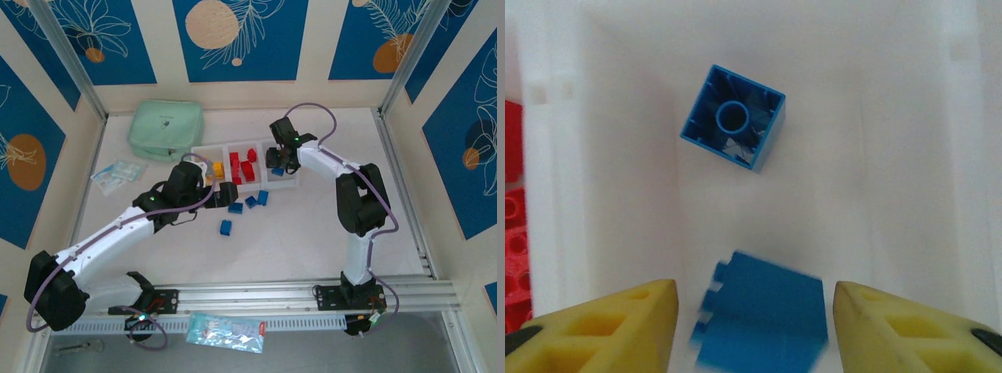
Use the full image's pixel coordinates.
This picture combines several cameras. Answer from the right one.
Seen from the camera, the upturned blue brick at <731, 116> lies at a depth of 0.130 metres.
A straight line from point <650, 338> to the blurred blue brick at <766, 318> would be 0.041 metres long.
The estimated distance from point <908, 297> to the upturned blue brick at <731, 116> is 0.099 metres.
